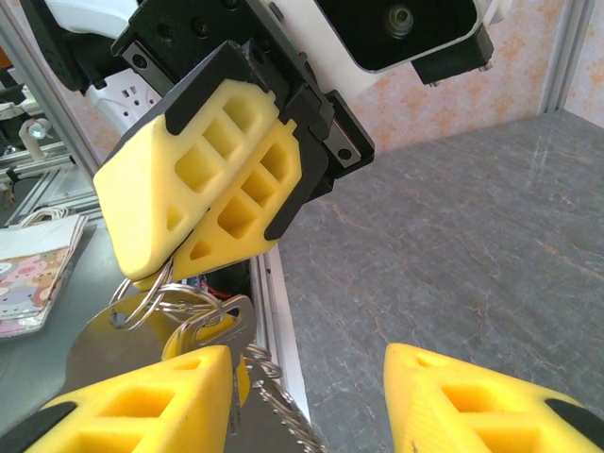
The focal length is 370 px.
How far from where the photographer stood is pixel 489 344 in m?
0.44

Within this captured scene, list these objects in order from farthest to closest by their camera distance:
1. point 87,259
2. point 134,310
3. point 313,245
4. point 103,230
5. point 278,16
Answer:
point 103,230 > point 87,259 > point 313,245 > point 278,16 > point 134,310

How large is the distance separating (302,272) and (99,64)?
1.251 ft

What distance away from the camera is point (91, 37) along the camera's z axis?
1.232 feet

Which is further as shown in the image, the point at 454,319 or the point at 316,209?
the point at 316,209

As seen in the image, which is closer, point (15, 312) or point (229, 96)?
point (229, 96)

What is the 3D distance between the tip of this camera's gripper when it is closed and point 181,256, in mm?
42

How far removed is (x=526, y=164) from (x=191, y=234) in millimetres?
762

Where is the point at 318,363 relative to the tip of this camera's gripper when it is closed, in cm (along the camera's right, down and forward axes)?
(1.6, 14.0, 36.7)

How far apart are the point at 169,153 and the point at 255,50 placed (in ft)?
0.16

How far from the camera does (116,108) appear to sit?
415 millimetres

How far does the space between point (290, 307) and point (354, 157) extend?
407 mm

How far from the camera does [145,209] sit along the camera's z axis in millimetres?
90

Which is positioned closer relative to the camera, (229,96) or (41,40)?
(229,96)

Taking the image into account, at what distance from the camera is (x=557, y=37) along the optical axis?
768 millimetres

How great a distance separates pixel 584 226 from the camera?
555mm

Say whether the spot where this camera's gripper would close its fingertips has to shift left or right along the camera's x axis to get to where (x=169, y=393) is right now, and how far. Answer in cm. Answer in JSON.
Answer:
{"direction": "left", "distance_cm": 2.7}

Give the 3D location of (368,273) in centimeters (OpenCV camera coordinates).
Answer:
(9.5, 7.5, 55.9)

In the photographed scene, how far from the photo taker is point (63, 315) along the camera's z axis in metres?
0.60

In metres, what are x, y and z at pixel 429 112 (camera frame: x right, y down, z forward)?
(0.279, -0.249, 0.826)

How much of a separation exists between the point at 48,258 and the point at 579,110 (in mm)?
1134

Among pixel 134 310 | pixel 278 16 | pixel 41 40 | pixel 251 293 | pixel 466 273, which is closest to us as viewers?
pixel 134 310

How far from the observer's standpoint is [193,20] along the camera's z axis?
0.401 ft

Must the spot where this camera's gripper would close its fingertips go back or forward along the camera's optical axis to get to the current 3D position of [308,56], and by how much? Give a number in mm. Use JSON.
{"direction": "forward", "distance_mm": 48}

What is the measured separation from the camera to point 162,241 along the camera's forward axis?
0.294ft

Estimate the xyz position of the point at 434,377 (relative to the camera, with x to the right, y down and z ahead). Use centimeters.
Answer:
(2.5, 3.0, 7.2)

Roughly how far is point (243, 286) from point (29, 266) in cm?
42.8
